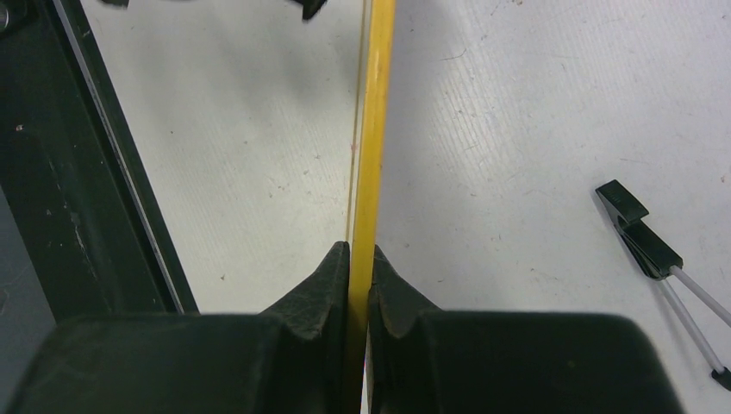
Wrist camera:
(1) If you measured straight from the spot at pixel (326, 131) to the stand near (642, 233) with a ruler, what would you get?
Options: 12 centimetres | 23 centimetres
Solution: 23 centimetres
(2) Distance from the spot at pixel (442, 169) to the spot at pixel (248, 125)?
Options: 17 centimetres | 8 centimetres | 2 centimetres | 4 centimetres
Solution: 17 centimetres
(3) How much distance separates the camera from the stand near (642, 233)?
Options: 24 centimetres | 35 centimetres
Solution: 24 centimetres
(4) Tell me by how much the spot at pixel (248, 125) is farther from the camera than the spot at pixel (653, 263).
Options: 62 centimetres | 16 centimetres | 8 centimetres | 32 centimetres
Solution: 8 centimetres
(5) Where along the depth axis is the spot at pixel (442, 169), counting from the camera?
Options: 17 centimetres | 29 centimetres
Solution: 29 centimetres
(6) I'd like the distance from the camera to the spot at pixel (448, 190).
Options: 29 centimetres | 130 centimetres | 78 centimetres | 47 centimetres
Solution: 29 centimetres
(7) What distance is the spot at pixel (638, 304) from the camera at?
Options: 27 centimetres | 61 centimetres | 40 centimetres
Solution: 27 centimetres
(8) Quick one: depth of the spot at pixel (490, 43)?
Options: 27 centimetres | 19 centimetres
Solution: 27 centimetres
